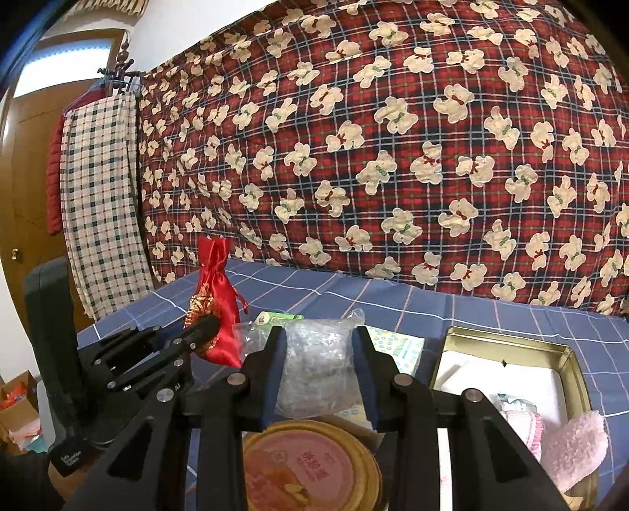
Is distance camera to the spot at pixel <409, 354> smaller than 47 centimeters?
yes
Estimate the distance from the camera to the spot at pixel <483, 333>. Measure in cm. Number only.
24.1
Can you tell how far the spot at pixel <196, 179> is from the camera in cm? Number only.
61.2
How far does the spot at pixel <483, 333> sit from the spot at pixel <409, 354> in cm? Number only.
11.5
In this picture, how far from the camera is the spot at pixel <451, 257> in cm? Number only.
41.6
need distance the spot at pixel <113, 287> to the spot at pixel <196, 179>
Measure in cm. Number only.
66.0
